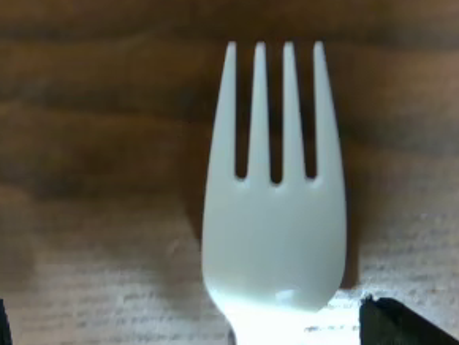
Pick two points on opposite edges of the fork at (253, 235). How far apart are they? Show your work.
Real size ≈ 2.6 cm
Edges: (203, 235), (345, 235)
Apparent size = 345 - 203 = 142 px
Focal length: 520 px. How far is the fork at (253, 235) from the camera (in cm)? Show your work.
Distance from the camera = focal length · real size / apparent size = 520 · 2.6 / 142 = 9.5 cm
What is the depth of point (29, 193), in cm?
10.4
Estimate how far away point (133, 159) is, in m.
0.101
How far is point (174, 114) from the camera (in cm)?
9.9
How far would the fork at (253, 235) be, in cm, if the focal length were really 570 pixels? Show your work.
Distance from the camera = focal length · real size / apparent size = 570 · 2.6 / 142 = 10.4 cm
